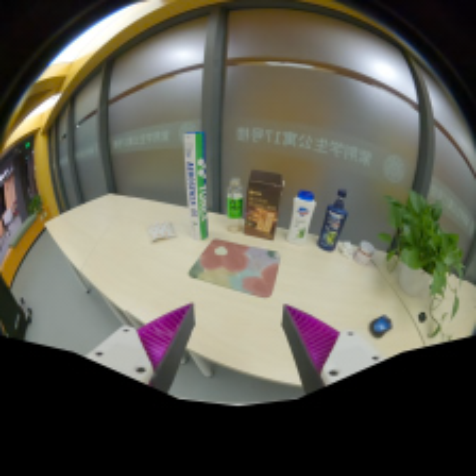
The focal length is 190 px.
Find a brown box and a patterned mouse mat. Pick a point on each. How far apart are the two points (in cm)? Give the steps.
Brown box: at (264, 205), depth ≈ 63.7 cm
Patterned mouse mat: at (236, 266), depth ≈ 58.1 cm
Offset across the image ≈ 22.6 cm
Depth offset = 63.7 - 58.1 = 5.6 cm
Distance = √(offset across the image² + depth offset²) = √(22.6² + 5.6²) = 23.3 cm
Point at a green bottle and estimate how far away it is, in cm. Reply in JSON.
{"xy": [234, 205], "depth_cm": 68.0}
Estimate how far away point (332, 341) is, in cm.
9.2
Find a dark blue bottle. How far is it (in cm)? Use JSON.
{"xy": [332, 222], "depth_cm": 59.6}
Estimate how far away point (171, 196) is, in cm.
106.0
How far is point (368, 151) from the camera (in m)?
0.558
